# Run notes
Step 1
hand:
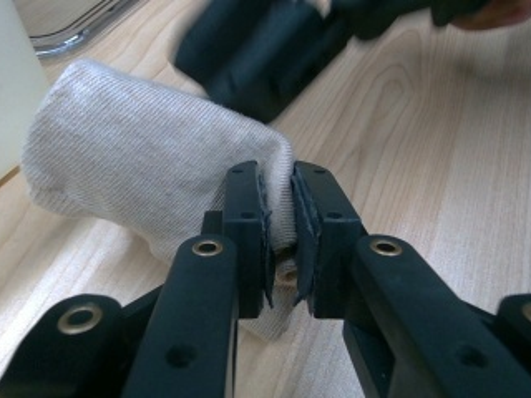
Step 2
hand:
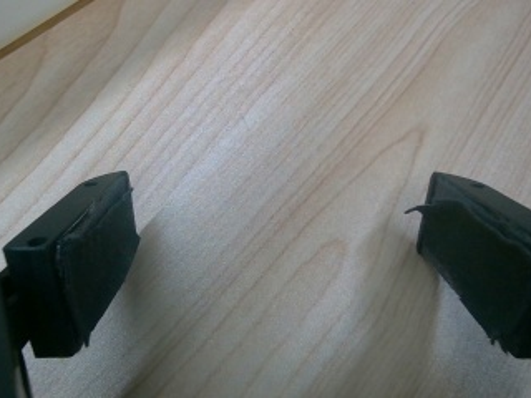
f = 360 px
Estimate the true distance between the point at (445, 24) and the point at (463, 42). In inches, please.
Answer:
approx. 0.4 inches
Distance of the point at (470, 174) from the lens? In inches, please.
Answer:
approx. 4.5 inches
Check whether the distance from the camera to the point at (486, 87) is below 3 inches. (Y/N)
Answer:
N
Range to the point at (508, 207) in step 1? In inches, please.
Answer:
approx. 5.8 inches
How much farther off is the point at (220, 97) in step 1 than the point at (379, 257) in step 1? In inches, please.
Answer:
approx. 1.9 inches
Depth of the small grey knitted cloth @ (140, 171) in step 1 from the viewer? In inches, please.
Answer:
approx. 3.3 inches
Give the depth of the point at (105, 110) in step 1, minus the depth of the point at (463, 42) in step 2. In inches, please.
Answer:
-2.4 inches
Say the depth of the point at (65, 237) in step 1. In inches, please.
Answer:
approx. 5.1 inches
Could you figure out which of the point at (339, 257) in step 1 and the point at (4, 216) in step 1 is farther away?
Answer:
the point at (4, 216) in step 1
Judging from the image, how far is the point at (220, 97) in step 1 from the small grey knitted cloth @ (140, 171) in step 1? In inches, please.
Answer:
approx. 1.5 inches
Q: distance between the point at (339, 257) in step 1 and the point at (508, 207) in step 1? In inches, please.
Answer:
approx. 4.5 inches
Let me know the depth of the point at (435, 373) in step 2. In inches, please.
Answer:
approx. 3.5 inches
